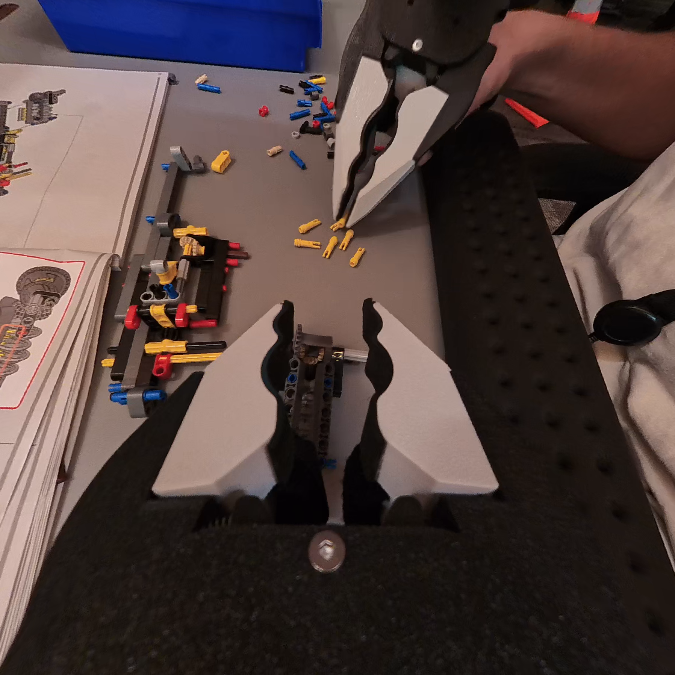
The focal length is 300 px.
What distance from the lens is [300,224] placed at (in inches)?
9.99

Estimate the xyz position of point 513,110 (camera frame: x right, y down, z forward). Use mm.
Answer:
(1033, -1338, 1817)

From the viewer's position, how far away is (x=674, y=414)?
19.0 centimetres

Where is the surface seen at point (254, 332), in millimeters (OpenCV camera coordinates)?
(-31, -2, 111)

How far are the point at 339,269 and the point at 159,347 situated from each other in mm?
136

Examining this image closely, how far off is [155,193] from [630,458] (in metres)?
0.376

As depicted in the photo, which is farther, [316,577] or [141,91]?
[141,91]

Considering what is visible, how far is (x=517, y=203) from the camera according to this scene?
0.868 ft

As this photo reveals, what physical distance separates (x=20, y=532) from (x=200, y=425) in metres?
0.145

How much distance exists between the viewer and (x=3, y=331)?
0.574ft

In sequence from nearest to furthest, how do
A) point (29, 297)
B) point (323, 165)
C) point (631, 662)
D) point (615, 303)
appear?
point (631, 662) < point (29, 297) < point (615, 303) < point (323, 165)

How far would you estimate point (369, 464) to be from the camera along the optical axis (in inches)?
5.80

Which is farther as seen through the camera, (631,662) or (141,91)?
(141,91)

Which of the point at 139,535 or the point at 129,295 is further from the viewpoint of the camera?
the point at 129,295

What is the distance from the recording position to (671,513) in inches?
7.48

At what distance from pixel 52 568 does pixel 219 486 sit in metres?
0.027

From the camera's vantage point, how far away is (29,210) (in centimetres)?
22.4

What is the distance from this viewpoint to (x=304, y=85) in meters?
0.351

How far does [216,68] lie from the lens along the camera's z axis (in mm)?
356

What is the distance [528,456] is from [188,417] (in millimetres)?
83

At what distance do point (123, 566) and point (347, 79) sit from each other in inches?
10.64

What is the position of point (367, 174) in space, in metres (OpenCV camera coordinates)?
(0.027, -0.152, 0.285)

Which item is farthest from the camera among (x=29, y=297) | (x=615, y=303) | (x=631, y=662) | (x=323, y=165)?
(x=323, y=165)
